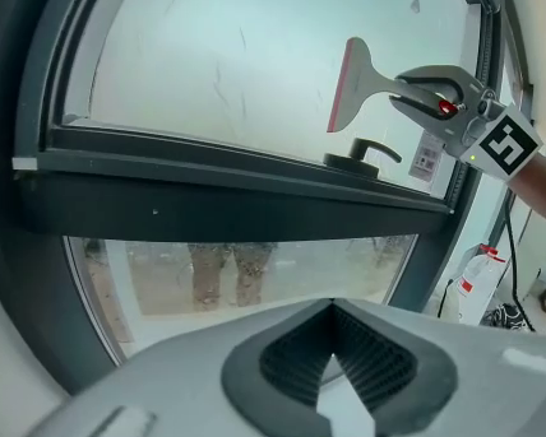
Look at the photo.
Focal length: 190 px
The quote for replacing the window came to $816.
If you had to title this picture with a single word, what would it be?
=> Window-cleaning
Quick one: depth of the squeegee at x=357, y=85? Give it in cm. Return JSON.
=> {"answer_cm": 19.8}
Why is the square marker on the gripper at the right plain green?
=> It isn't plain green; the square marker is black and white.
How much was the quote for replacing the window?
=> The quote for replacing the window was $816.
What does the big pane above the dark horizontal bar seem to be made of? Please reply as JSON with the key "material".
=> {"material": "glass"}
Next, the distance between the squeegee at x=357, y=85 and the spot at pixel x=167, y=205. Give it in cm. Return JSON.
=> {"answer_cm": 26.3}
